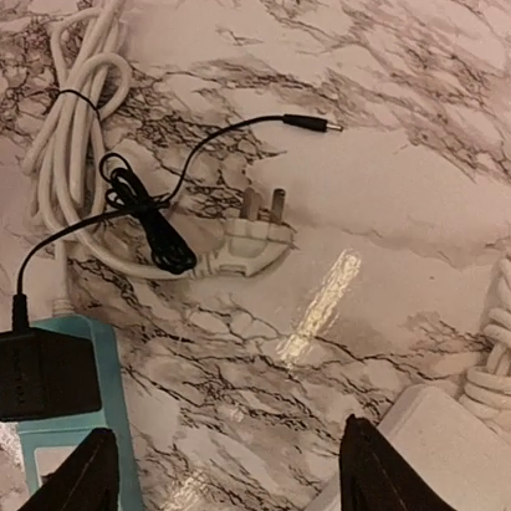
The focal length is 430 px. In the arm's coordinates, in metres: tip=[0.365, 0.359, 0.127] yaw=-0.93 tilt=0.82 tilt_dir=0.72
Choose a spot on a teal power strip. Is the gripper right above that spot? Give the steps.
Teal power strip: pixel (49, 440)
Where the gripper would land: (243, 416)
Error right in the image ≈ -0.092 m
Error up in the image ≈ -0.014 m
Image right, in the arm's axes = (cos(yaw), sin(yaw)) = (cos(-0.93), sin(-0.93)) = (0.598, -0.802)
Image up, in the arm's axes = (-sin(yaw), cos(yaw)) = (0.802, 0.598)
Move = error right * image right + error up * image up = -0.092 * (0.598, -0.802) + (-0.014) * (0.802, 0.598) = (-0.066, 0.065) m
Target = tip + move = (0.365, 0.359) + (-0.066, 0.065) = (0.299, 0.424) m
Length of the move = sqrt((-0.066)^2 + 0.065^2) = 0.093 m
Lined up (within 0.02 m)? 0.093 >= 0.02, so no
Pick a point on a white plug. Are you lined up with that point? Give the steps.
White plug: pixel (256, 244)
Where the gripper would land: (243, 416)
Error right in the image ≈ 0.010 m
Error up in the image ≈ 0.081 m
Image right, in the arm's axes = (cos(yaw), sin(yaw)) = (cos(-0.93), sin(-0.93)) = (0.598, -0.802)
Image up, in the arm's axes = (-sin(yaw), cos(yaw)) = (0.802, 0.598)
Move = error right * image right + error up * image up = 0.010 * (0.598, -0.802) + 0.081 * (0.802, 0.598) = (0.071, 0.040) m
Target = tip + move = (0.365, 0.359) + (0.071, 0.040) = (0.436, 0.399) m
Length of the move = sqrt(0.071^2 + 0.040^2) = 0.081 m
Lined up (within 0.02 m)? 0.081 >= 0.02, so no
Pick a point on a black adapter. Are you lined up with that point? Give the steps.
Black adapter: pixel (44, 371)
Where the gripper would land: (243, 416)
Error right in the image ≈ -0.069 m
Error up in the image ≈ 0.019 m
Image right, in the arm's axes = (cos(yaw), sin(yaw)) = (cos(-0.93), sin(-0.93)) = (0.598, -0.802)
Image up, in the arm's axes = (-sin(yaw), cos(yaw)) = (0.802, 0.598)
Move = error right * image right + error up * image up = -0.069 * (0.598, -0.802) + 0.019 * (0.802, 0.598) = (-0.026, 0.067) m
Target = tip + move = (0.365, 0.359) + (-0.026, 0.067) = (0.339, 0.426) m
Length of the move = sqrt((-0.026)^2 + 0.067^2) = 0.072 m
Lined up (within 0.02 m)? 0.072 >= 0.02, so no
